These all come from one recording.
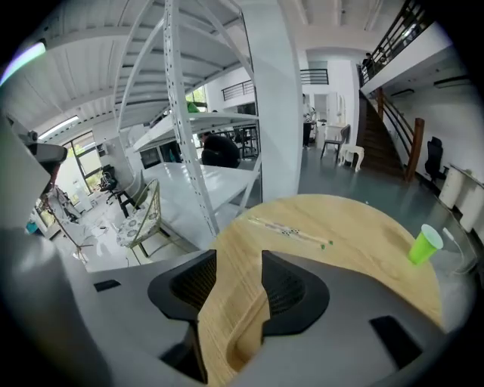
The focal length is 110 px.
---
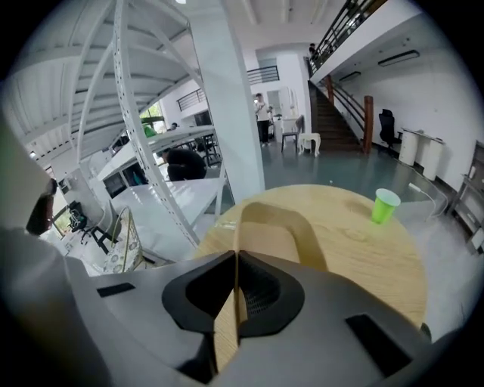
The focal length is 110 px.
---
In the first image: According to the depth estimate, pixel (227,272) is 0.203 metres from the camera.
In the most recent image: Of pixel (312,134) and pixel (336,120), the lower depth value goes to pixel (312,134).
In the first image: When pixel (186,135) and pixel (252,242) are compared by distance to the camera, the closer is pixel (252,242).
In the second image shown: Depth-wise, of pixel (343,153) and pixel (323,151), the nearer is pixel (343,153).
